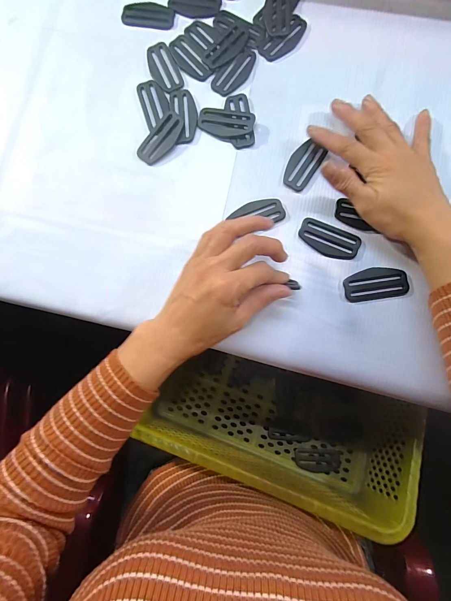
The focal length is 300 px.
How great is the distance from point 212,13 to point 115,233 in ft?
0.898

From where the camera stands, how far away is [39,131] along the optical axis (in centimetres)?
33.5

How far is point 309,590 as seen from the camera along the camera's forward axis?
6.95 inches

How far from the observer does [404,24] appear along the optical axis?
0.327 meters

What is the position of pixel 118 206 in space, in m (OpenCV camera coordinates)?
(-0.112, -0.098, 0.317)

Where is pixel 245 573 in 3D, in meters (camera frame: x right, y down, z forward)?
(0.012, 0.166, 0.185)

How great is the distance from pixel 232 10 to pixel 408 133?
23.8 cm

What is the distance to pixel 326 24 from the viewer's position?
33.0 cm

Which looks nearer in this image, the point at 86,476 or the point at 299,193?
the point at 86,476

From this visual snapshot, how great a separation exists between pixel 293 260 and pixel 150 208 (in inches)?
6.17

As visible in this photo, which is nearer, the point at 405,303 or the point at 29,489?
the point at 29,489

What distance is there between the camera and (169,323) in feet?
0.825

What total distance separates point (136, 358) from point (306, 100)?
314 millimetres

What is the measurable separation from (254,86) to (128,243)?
21.6 cm

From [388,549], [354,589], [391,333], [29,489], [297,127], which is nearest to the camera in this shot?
[354,589]

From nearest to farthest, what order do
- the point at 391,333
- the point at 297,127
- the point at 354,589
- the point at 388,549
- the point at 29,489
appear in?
the point at 354,589, the point at 29,489, the point at 391,333, the point at 297,127, the point at 388,549

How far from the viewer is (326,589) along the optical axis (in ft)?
0.581

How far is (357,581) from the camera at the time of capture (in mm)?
183

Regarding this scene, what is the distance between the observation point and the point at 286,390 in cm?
45.3

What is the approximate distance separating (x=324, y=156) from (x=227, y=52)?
0.523 feet

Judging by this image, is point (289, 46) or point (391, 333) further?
point (289, 46)

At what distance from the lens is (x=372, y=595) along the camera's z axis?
0.566ft

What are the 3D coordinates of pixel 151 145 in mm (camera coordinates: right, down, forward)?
(-78, -164, 320)
